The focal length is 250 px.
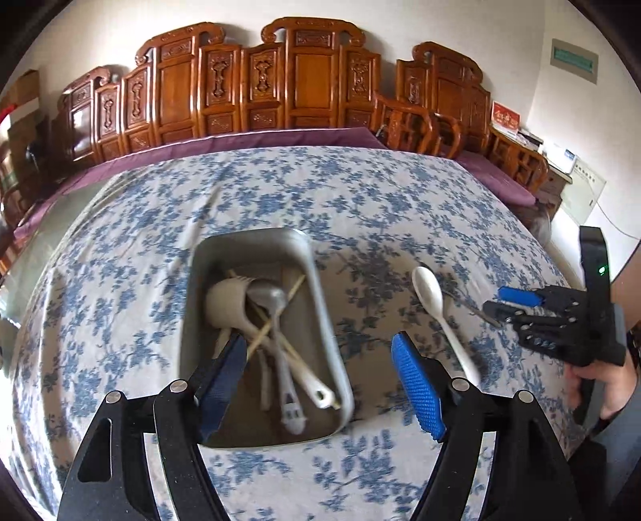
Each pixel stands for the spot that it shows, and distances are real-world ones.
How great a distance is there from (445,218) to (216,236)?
0.383 m

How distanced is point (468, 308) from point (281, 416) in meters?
0.252

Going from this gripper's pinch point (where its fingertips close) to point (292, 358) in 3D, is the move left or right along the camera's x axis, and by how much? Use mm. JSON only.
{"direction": "left", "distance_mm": 24}

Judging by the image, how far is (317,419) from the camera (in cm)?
18.5

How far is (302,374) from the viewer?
19.7 centimetres

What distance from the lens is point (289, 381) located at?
196mm

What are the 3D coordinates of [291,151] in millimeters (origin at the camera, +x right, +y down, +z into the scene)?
(-70, -299, 555)

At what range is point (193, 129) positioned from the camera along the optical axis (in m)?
0.973

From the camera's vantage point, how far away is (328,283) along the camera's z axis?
0.286 m

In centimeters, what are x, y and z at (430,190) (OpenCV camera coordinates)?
(23.9, -17.8, 47.7)

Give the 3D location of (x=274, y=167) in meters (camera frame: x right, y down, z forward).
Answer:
(-0.097, -0.225, 0.487)

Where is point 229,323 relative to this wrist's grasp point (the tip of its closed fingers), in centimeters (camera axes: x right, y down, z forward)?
(-8.5, 1.3, 8.7)

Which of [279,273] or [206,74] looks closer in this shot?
[279,273]

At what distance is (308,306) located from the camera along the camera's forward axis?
26.0cm

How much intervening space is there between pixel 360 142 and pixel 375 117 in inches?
10.45

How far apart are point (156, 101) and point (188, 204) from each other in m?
1.074

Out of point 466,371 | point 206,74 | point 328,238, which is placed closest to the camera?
point 466,371

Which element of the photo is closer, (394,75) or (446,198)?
(446,198)

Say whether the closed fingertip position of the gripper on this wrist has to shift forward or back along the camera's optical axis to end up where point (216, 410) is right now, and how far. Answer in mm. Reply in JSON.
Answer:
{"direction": "back", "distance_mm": 58}

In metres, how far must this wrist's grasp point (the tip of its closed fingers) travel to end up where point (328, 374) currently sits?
0.101

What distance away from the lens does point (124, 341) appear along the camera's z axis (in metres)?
0.206

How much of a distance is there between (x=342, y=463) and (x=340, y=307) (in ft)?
0.525

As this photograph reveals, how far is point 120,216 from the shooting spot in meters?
0.357

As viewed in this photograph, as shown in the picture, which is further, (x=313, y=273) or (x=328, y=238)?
(x=328, y=238)

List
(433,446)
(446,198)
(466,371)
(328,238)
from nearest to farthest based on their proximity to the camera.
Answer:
(433,446)
(466,371)
(328,238)
(446,198)

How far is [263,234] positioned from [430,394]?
23.0cm

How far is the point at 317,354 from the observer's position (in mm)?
226
